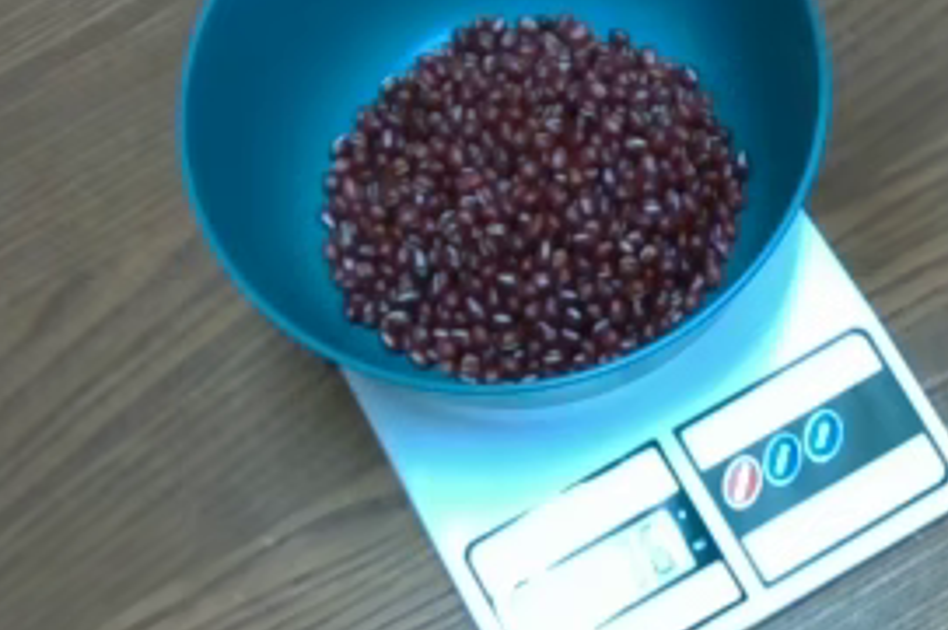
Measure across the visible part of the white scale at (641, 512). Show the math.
Actual size: about 15.2 cm
Edge pixels: (446, 561), (884, 326)
Size in the image = sqrt((884 - 446)^2 + (561 - 326)^2) = 497 px
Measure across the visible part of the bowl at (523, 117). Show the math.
Actual size: about 16.6 cm
Edge pixels: (180, 117), (827, 117)
Size in the image = 827 - 180 = 647 px
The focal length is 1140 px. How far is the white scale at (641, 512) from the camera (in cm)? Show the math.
Distance from the camera = focal length * actual size / size in the image = 1140 * 15.2 / 497 = 34.9 cm
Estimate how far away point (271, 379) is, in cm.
38.0
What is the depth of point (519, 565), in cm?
34.0
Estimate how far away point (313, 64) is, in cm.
33.6
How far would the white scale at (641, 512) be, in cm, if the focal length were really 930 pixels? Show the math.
Distance from the camera = focal length * actual size / size in the image = 930 * 15.2 / 497 = 28.4 cm
